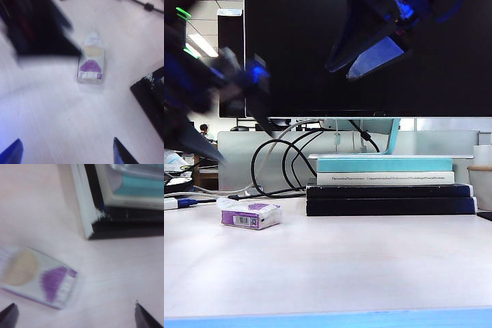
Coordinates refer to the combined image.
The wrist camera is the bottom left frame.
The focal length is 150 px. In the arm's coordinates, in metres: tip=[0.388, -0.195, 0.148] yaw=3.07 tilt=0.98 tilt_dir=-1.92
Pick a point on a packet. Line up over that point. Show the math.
Packet: at (33, 278)
Spot straight below the gripper: (45, 311)
Gap right in the picture ≈ -0.023 m
Gap up in the picture ≈ 0.034 m
Picture right, in the arm's axes = (cos(yaw), sin(yaw)) = (cos(3.07), sin(3.07)) = (-0.997, 0.072)
Picture up, in the arm's axes = (-sin(yaw), cos(yaw)) = (-0.072, -0.997)
Move = gap right × picture right + gap up × picture up = -0.023 × (-0.997, 0.072) + 0.034 × (-0.072, -0.997) = (0.020, -0.036) m
Target = tip + move = (0.388, -0.195) + (0.020, -0.036) = (0.408, -0.231) m
Distance to move = √(0.020² + (-0.036)²) = 0.041 m
Lined up to begin with (within 0.02 m)? 0.041 ≥ 0.02, so no
